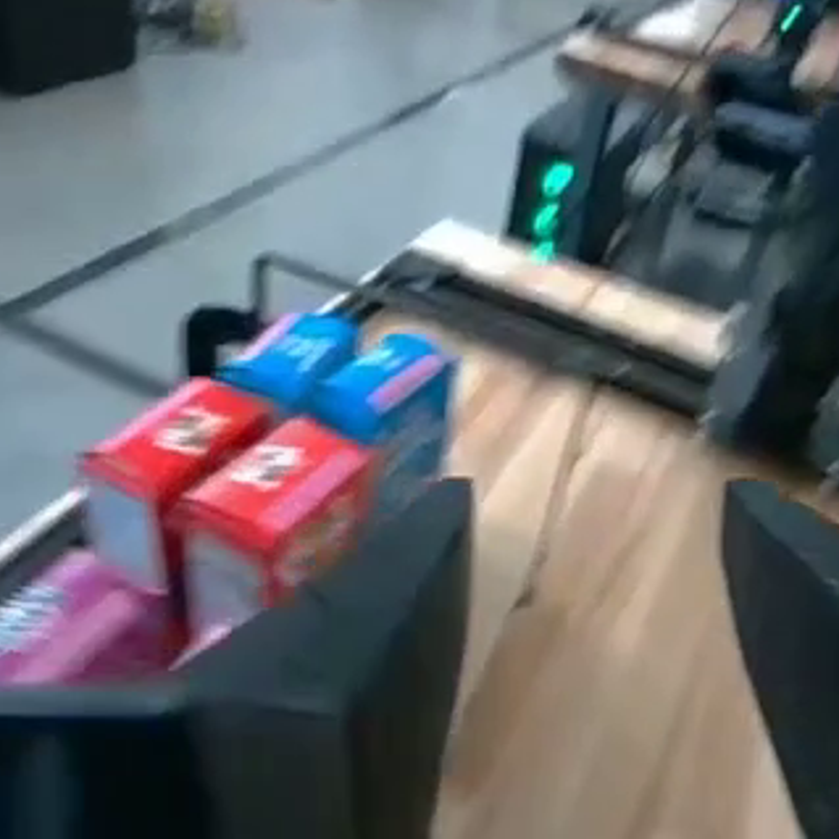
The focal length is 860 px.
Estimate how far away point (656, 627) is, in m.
0.545
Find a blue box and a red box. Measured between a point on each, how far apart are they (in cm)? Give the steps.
Blue box: pixel (301, 351), depth: about 42.8 cm
Red box: pixel (272, 519), depth: about 34.2 cm
Gap in the image plane: about 7.1 cm
Depth gap = 42.8 - 34.2 = 8.6 cm
Straight-line distance = sqrt(gap in the image plane^2 + depth gap^2) = sqrt(7.1^2 + 8.6^2) = 11.2 cm
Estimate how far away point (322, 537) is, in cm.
36.4
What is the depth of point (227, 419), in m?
0.381
